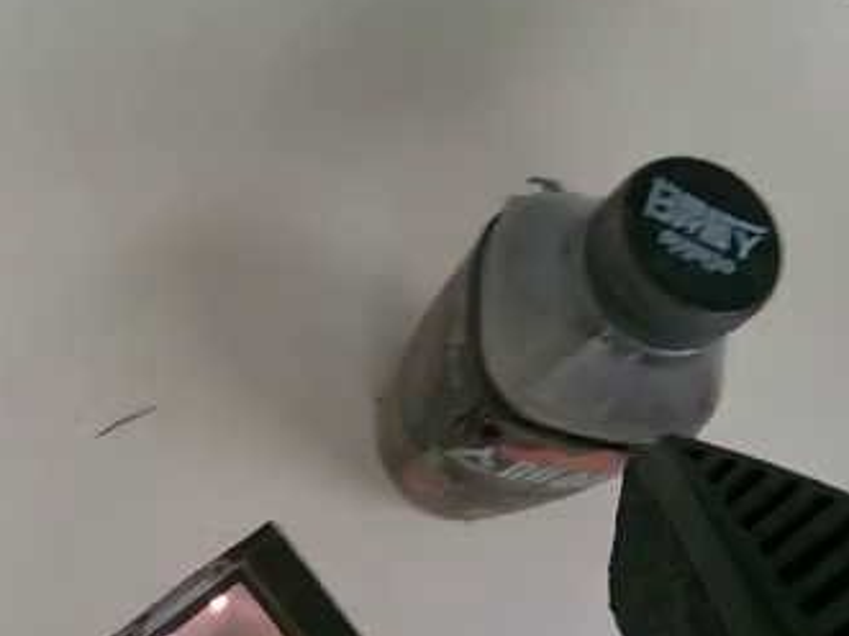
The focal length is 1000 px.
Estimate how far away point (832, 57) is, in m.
0.452
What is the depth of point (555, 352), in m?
0.237
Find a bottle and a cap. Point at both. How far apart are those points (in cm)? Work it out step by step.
Bottle: pixel (568, 347), depth ≈ 23.5 cm
Cap: pixel (683, 250), depth ≈ 21.2 cm
Difference across the image ≈ 2.8 cm
Depth difference = 23.5 - 21.2 = 2.3 cm
Total distance = √(difference across the image² + depth difference²) = √(2.8² + 2.3²) = 3.6 cm
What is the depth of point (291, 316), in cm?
36.4
